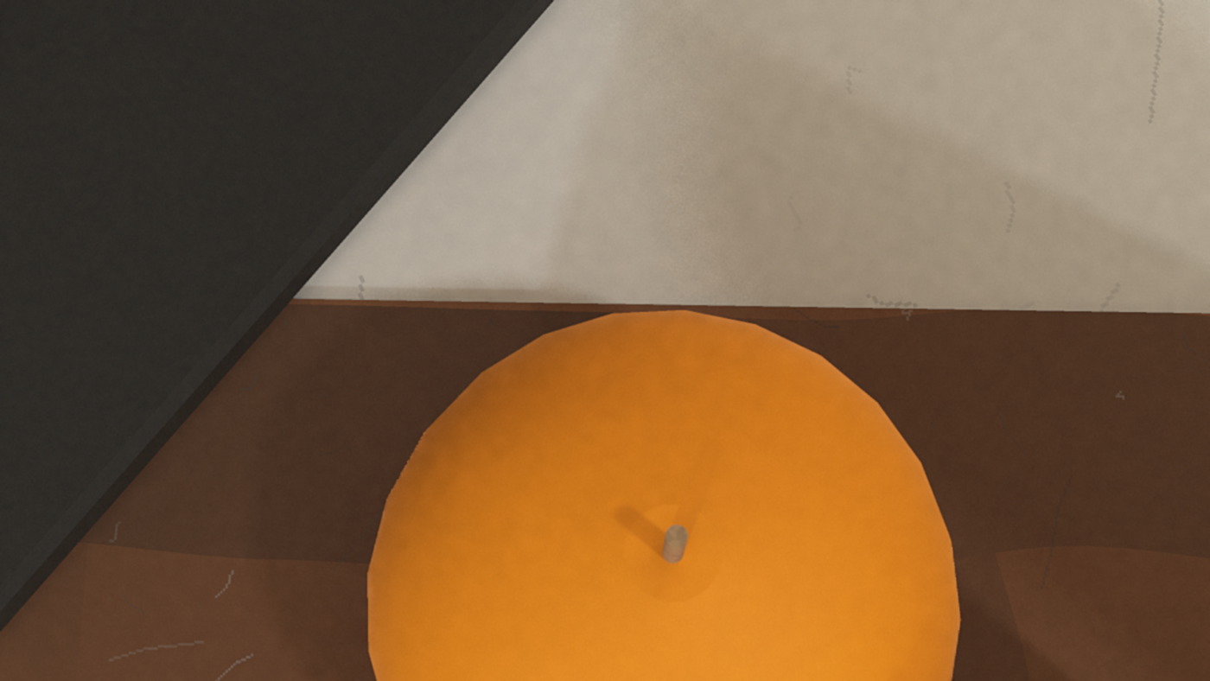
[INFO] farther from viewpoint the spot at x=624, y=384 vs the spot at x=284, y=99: the spot at x=284, y=99
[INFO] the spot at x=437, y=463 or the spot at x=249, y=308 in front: the spot at x=437, y=463
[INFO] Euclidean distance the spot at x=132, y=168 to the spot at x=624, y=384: 4.5 in
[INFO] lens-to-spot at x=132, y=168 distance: 11.1 in
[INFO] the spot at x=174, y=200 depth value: 11.0 in
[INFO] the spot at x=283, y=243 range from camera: 10.9 in
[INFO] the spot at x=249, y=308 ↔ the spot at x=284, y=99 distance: 1.5 in
